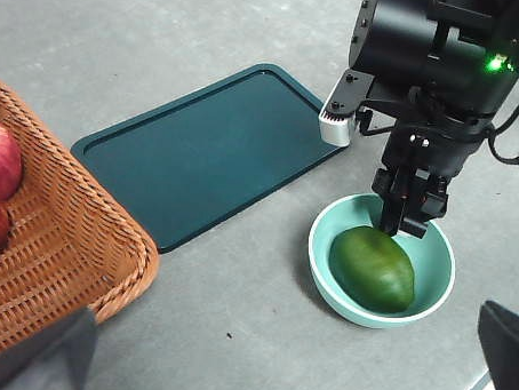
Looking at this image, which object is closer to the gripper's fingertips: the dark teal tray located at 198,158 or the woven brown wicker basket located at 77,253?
the woven brown wicker basket
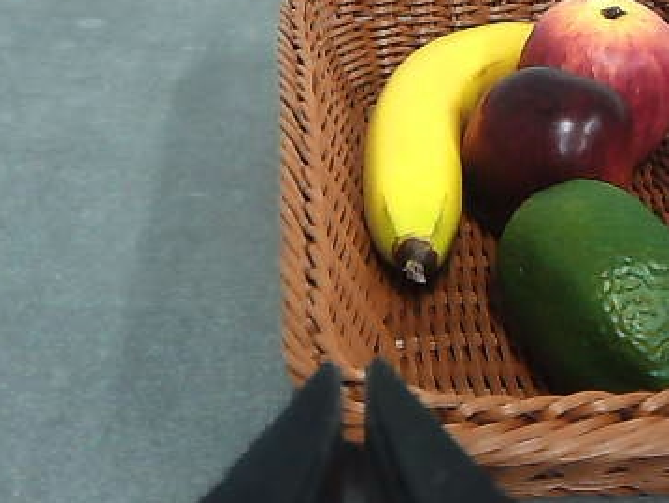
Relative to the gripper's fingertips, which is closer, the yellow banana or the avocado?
the avocado
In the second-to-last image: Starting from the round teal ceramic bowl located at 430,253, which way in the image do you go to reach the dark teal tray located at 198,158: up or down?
up
